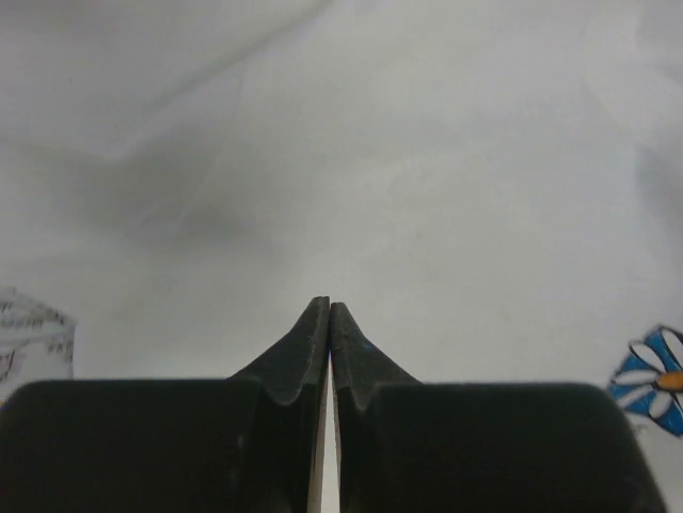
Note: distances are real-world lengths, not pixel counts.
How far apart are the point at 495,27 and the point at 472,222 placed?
0.273ft

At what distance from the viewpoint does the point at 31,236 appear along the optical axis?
0.534 feet

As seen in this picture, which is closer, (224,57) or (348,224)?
(224,57)

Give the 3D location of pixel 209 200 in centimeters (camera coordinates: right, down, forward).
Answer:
(-5.1, -2.5, 17.1)

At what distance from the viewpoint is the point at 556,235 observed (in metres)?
0.214

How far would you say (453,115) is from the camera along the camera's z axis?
17.8 cm

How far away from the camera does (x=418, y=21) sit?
0.529 feet

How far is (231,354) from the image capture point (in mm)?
202

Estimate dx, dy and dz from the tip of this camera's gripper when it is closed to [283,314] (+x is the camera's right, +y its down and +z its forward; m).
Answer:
(-0.022, 0.008, 0.050)

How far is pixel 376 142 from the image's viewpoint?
176mm

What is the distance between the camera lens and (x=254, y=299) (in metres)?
0.193

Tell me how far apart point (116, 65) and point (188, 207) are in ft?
0.184

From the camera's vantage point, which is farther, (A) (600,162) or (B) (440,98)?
(A) (600,162)

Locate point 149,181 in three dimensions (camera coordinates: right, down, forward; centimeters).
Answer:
(-7.2, -3.1, 16.4)

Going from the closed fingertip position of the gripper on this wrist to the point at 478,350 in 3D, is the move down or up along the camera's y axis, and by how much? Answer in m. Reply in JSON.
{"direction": "down", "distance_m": 0.032}

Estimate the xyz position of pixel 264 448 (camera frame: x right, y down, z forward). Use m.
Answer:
(-0.006, 0.016, 0.036)

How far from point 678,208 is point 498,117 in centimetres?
12.6

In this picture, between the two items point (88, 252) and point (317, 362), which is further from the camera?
point (88, 252)

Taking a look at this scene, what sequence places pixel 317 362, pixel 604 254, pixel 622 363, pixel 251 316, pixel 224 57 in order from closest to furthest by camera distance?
pixel 317 362
pixel 224 57
pixel 251 316
pixel 604 254
pixel 622 363

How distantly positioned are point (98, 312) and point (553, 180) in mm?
218

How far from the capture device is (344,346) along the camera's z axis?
3.86 inches

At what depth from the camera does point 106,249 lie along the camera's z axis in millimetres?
171

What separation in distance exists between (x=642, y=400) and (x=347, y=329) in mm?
279

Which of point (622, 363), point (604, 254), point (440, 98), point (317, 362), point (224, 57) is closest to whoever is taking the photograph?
point (317, 362)

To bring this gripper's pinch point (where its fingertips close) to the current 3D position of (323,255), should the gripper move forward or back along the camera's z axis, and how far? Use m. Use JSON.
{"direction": "forward", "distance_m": 0.042}

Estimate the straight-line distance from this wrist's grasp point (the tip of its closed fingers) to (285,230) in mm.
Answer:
50

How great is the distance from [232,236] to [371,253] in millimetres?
64
